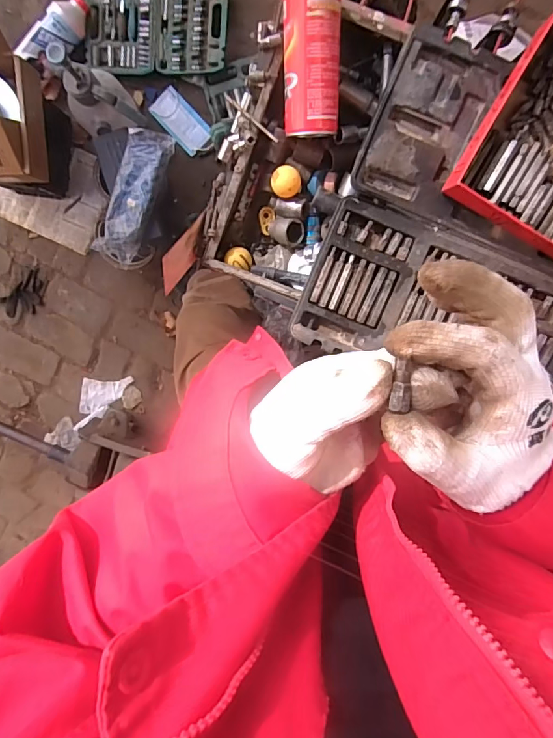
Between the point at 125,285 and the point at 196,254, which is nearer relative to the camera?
the point at 196,254

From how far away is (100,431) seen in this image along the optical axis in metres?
1.235

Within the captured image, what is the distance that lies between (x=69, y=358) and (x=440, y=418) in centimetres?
127.9

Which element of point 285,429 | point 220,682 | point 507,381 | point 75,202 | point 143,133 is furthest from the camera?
point 75,202

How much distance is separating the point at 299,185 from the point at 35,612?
0.518m

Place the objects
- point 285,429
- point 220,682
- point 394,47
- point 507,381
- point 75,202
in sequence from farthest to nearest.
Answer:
point 75,202 → point 394,47 → point 285,429 → point 507,381 → point 220,682

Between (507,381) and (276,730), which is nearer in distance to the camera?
(276,730)

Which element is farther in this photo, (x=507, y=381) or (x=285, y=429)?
(x=285, y=429)

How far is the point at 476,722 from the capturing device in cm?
16.3

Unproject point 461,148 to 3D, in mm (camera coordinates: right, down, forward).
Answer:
(223, -266, 529)

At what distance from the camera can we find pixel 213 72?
3.707ft

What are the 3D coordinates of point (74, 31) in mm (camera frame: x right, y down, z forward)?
(-532, -887, 1122)

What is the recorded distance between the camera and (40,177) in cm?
102.7

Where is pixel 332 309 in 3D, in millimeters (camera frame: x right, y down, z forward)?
(71, -76, 557)

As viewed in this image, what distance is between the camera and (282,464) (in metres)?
0.245

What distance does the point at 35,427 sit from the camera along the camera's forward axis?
1357 mm

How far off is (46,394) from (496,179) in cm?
130.7

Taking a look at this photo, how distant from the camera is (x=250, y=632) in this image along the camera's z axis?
0.188m

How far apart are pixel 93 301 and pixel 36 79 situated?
56.2 cm

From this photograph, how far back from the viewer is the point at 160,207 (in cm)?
121.7

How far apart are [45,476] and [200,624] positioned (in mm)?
1428

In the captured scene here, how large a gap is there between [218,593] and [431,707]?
95 mm

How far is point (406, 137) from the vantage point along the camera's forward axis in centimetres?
52.4
